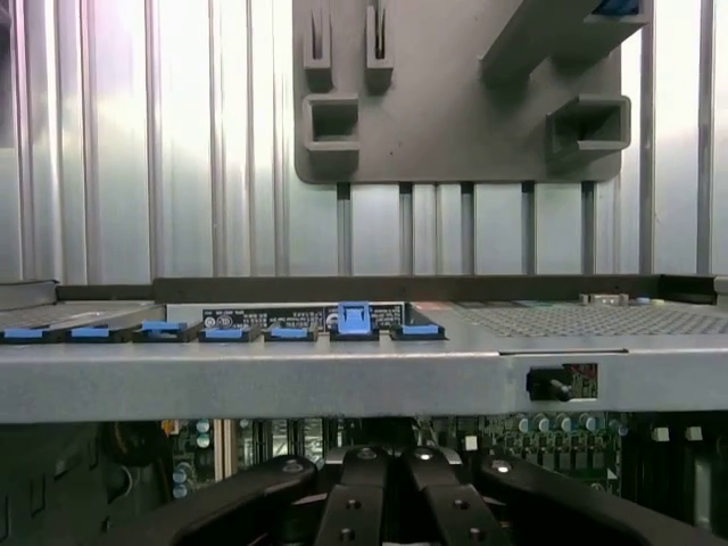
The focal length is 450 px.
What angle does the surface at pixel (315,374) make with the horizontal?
Around 2 deg
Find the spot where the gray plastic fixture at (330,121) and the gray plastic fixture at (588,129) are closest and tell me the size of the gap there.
Around 11.7 centimetres
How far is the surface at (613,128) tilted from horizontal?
Around 80 deg
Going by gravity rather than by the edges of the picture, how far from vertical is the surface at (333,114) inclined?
Around 14 deg
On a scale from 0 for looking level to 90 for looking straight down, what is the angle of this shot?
Around 87 deg
